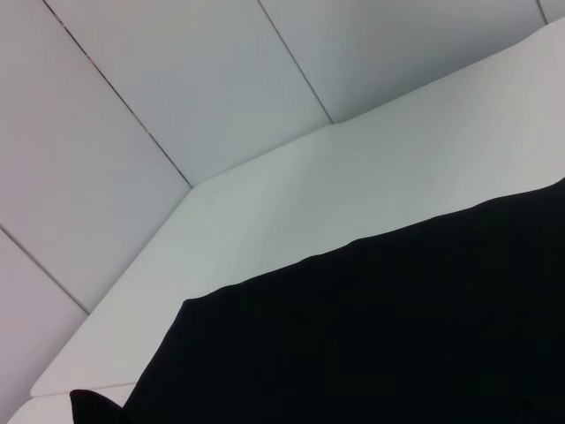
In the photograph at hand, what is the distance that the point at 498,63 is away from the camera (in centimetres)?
79.1

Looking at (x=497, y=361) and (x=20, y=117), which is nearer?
(x=497, y=361)

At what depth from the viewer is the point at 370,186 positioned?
0.713 meters

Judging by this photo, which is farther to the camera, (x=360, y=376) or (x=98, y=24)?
(x=98, y=24)

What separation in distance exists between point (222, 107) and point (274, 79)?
0.127m

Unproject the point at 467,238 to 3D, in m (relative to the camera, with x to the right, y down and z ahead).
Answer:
(0.169, 0.023, 0.504)

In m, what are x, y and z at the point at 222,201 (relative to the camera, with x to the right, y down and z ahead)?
(-0.123, -0.022, 1.012)

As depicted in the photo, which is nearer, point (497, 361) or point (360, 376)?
point (497, 361)

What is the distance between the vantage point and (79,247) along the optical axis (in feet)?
3.169

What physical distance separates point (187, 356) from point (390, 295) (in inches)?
10.40

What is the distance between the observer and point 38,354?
2.885 ft

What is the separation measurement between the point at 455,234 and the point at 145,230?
721mm

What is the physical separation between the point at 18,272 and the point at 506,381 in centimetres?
77.9

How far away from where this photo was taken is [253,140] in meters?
1.066

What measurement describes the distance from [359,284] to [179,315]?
293 millimetres

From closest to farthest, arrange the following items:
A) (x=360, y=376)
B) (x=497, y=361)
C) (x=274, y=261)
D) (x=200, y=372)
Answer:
(x=497, y=361) → (x=360, y=376) → (x=200, y=372) → (x=274, y=261)

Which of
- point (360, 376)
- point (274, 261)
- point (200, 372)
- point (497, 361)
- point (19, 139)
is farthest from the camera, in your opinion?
point (19, 139)

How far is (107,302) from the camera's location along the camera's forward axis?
37.56 inches

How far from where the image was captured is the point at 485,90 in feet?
2.433

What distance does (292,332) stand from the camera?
547 mm

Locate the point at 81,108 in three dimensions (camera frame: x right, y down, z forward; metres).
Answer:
(-0.386, -0.198, 1.011)

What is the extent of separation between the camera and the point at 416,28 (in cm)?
83.9

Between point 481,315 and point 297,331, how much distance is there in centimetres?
19.2
